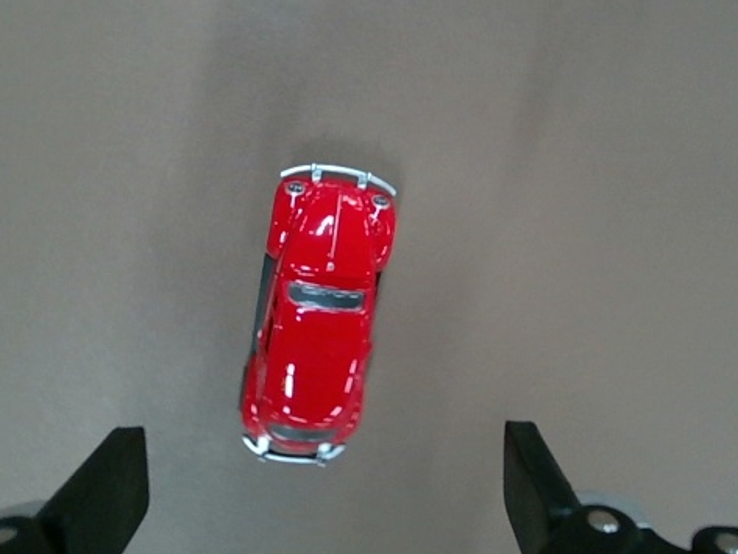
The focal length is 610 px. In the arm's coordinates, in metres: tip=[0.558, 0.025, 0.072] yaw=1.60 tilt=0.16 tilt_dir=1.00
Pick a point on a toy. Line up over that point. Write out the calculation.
Toy: at (317, 322)
Spot straight below the gripper: (319, 362)
Error right in the picture ≈ 0.000 m
Error up in the picture ≈ 0.015 m
Picture right, in the arm's axes = (cos(yaw), sin(yaw)) = (cos(1.60), sin(1.60)) = (-0.029, 1.000)
Picture up, in the arm's axes = (-sin(yaw), cos(yaw)) = (-1.000, -0.029)
Move = error right × picture right + error up × picture up = 0.000 × (-0.029, 1.000) + 0.015 × (-1.000, -0.029) = (-0.015, 0.000) m
Goal = tip + move = (0.558, 0.025) + (-0.015, 0.000) = (0.543, 0.025) m
Distance to move = √((-0.015)² + 0.000²) = 0.015 m
Lined up before the move (within 0.02 m)? 0.015 < 0.02, so yes
